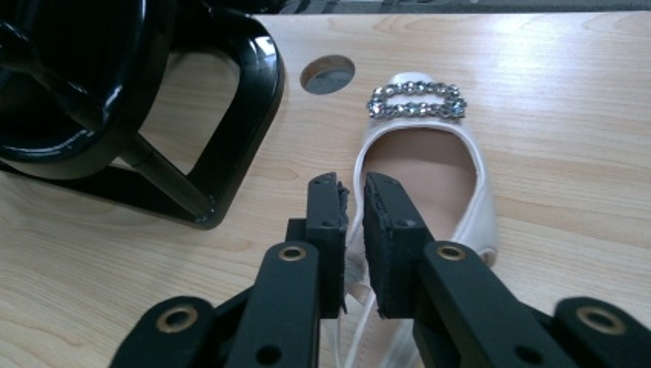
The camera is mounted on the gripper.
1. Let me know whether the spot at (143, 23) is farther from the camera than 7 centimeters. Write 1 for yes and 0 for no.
1
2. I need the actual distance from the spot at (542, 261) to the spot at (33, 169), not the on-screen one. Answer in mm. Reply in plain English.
The real-world distance between the spot at (542, 261) and the spot at (33, 169) is approximately 266 millimeters.
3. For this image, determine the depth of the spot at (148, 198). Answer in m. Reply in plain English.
Seen from the camera, the spot at (148, 198) lies at a depth of 0.254 meters.
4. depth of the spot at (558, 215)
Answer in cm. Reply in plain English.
In this image, the depth of the spot at (558, 215) is roughly 18.9 centimeters.
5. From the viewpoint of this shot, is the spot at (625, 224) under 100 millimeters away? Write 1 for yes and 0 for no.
0
